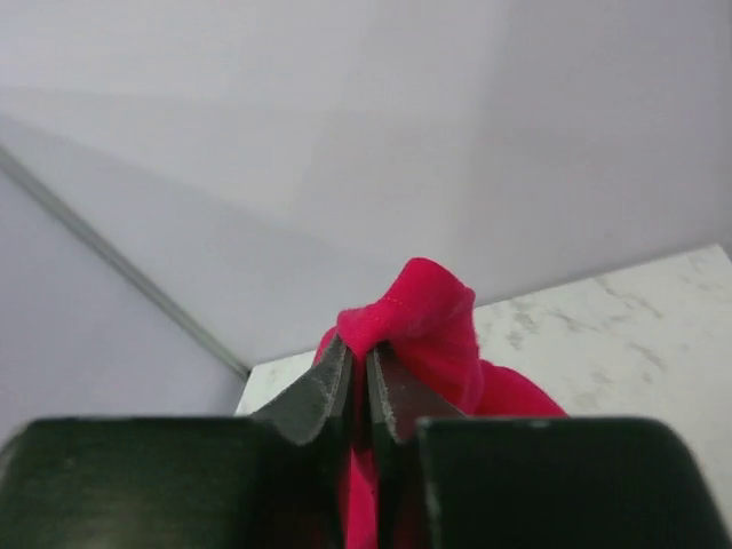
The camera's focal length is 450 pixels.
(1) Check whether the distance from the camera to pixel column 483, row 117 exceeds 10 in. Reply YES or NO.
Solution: YES.
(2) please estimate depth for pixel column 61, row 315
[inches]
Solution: Pixel column 61, row 315 lies at roughly 35.7 in from the camera.
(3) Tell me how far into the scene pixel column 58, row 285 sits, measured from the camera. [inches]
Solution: The image puts pixel column 58, row 285 at a depth of 36.2 in.
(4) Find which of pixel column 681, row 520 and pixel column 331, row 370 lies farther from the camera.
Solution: Of pixel column 681, row 520 and pixel column 331, row 370, the more remote from the camera is pixel column 331, row 370.
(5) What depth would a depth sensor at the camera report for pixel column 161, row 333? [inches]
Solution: In this image, the depth of pixel column 161, row 333 is roughly 43.3 in.
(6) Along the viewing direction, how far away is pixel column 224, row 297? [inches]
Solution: Relative to the camera, pixel column 224, row 297 sits at a depth of 42.3 in.
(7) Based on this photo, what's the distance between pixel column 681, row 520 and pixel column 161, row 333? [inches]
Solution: The real-world distance between pixel column 681, row 520 and pixel column 161, row 333 is approximately 47.1 in.
